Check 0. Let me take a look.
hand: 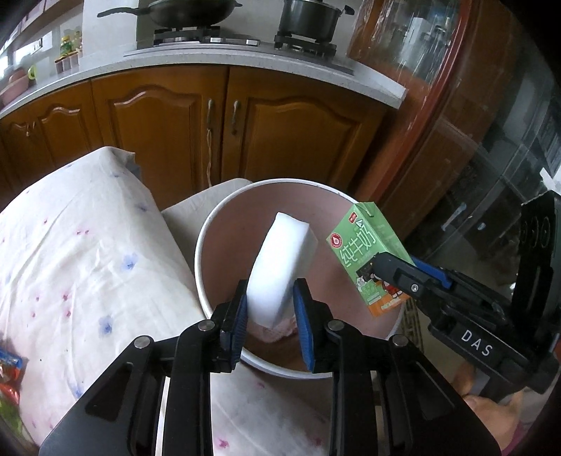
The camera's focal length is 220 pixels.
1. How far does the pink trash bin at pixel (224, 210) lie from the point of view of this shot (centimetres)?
The camera is 20.0 cm from the pink trash bin at pixel (224, 210).
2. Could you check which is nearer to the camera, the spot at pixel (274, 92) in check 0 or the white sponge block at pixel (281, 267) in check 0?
The white sponge block at pixel (281, 267) in check 0, it seems.
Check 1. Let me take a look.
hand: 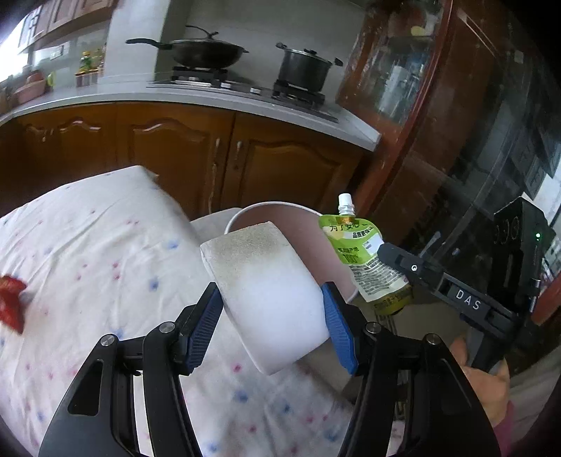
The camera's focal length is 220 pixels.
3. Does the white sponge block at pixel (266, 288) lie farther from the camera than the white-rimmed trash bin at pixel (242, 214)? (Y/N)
N
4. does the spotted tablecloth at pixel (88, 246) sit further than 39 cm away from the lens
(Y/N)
N
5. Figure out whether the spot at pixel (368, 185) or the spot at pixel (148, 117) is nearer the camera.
The spot at pixel (148, 117), it seems.
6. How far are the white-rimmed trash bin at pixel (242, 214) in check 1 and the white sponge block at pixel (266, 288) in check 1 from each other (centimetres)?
roughly 21.8 cm
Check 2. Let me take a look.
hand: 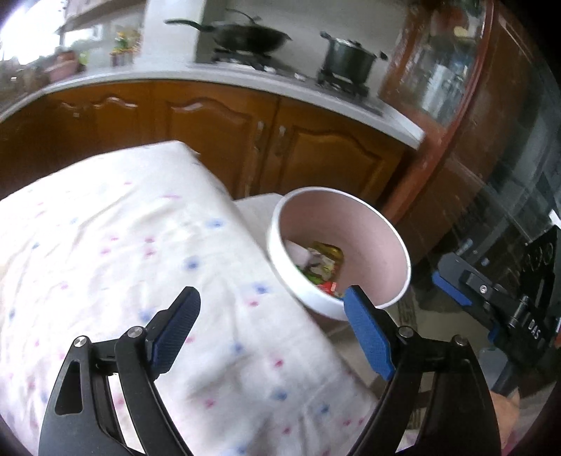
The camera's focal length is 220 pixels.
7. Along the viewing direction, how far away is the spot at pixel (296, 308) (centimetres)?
Its depth is about 20.5 cm.
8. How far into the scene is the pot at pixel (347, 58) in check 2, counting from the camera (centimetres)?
58.7 cm from the camera.
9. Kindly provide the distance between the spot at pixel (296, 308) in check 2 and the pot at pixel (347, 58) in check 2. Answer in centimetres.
Around 86.5 cm.
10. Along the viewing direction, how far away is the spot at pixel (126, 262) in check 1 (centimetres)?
Its depth is about 22.1 cm.
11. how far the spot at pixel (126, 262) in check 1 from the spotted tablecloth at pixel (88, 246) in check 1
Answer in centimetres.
About 7.0 cm.
